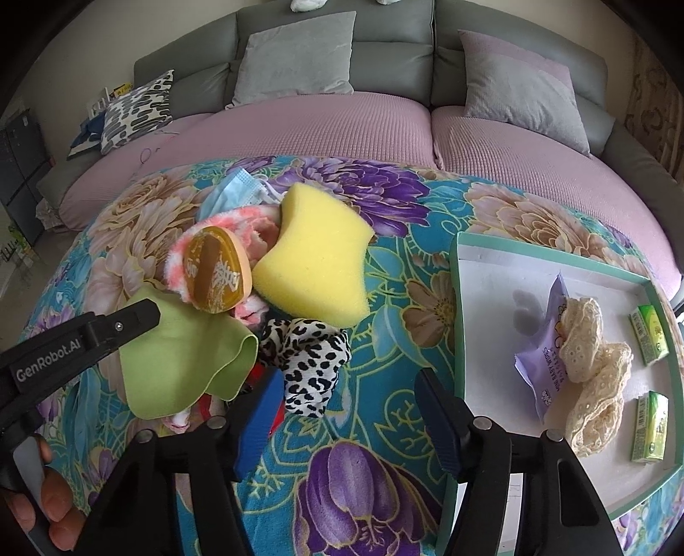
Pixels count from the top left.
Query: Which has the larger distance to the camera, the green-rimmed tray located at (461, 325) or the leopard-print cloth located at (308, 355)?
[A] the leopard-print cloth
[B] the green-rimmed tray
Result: B
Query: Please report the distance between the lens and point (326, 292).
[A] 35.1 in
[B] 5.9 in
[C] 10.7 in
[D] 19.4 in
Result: B
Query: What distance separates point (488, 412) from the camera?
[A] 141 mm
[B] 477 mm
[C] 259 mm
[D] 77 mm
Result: A
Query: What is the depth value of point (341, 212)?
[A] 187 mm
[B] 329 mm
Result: A
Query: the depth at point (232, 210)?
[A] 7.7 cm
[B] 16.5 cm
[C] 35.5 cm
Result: B
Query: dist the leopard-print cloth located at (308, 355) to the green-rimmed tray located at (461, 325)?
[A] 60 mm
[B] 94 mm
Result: B
